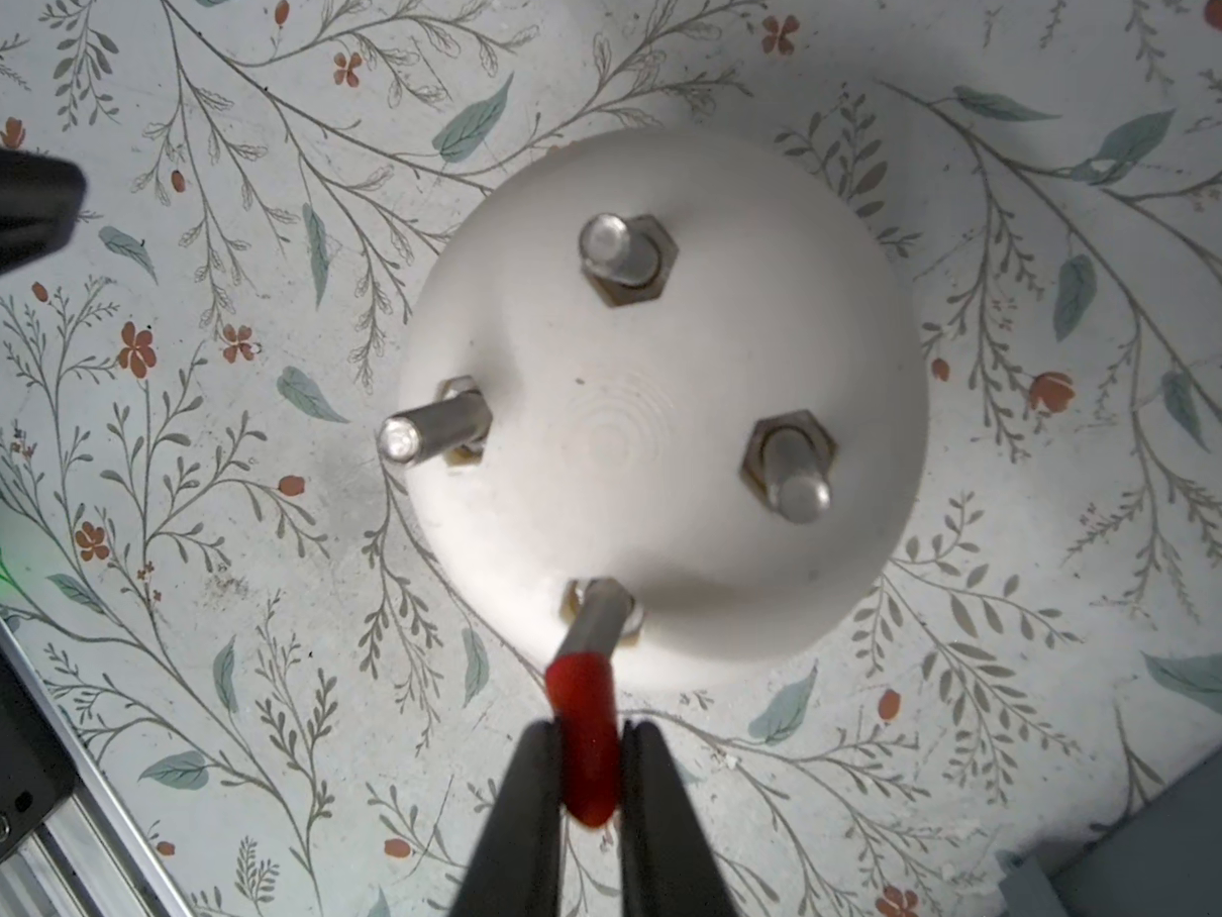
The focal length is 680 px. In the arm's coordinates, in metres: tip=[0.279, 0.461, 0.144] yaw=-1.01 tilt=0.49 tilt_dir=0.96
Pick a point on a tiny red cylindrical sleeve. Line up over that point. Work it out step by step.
Tiny red cylindrical sleeve: at (576, 692)
Going straight down, the gripper lands at: (603, 760)
Offset right in the picture ≈ -0.001 m
Offset up in the picture ≈ 0.014 m
Picture right, in the arm's axes = (cos(yaw), sin(yaw)) = (cos(-1.01), sin(-1.01)) = (0.532, -0.847)
Picture up, in the arm's axes = (-sin(yaw), cos(yaw)) = (0.847, 0.532)
Move = offset right · picture right + offset up · picture up = -0.001 · (0.532, -0.847) + 0.014 · (0.847, 0.532) = (0.011, 0.008) m
New position = tip + move = (0.279, 0.461) + (0.011, 0.008) = (0.290, 0.469) m
Distance to move = √(0.011² + 0.008²) = 0.014 m
Lined up before the move (within 0.02 m)? 0.014 < 0.02, so yes
